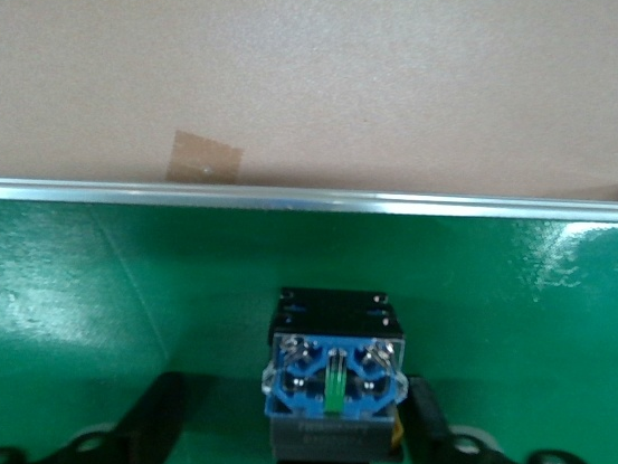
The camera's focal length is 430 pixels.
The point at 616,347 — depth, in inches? 6.1 inches.
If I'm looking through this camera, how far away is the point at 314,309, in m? 0.130 metres.
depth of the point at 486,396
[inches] 6.3 inches.
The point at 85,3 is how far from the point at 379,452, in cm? 19.3 centimetres.
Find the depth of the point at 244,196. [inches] 5.2 inches.
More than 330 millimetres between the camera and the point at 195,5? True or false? False.
